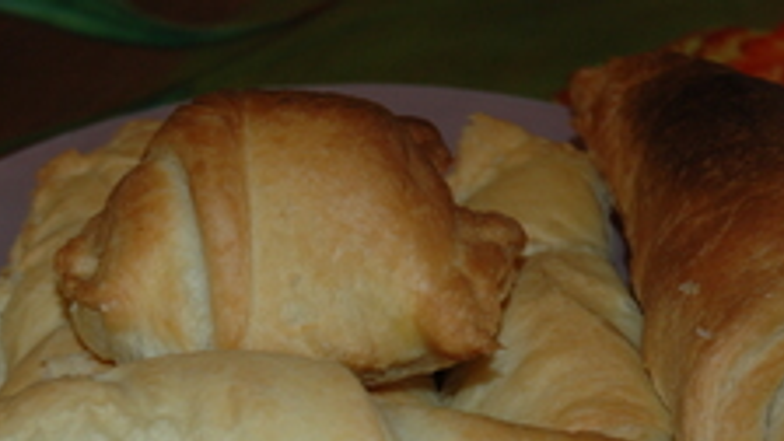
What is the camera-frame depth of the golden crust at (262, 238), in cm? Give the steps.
Edges: (61, 249), (512, 288)
Real span across the view ≈ 8.2 cm
Span in pixels = √((512 - 61)² + (288 - 249)²) = 453 px
Focal length ≈ 3010 px
Depth = focal length × real span / span in pixels = 3010 × 8.2 / 453 = 54.5 cm
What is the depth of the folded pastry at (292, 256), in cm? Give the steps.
Edges: (59, 253), (510, 292)
Real span across the view ≈ 8.2 cm
Span in pixels = √((510 - 59)² + (292 - 253)²) = 453 px
Depth = focal length × real span / span in pixels = 3010 × 8.2 / 453 = 54.5 cm
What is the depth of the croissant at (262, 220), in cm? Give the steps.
Edges: (61, 249), (512, 287)
Real span across the view ≈ 8.2 cm
Span in pixels = √((512 - 61)² + (287 - 249)²) = 453 px
Depth = focal length × real span / span in pixels = 3010 × 8.2 / 453 = 54.5 cm
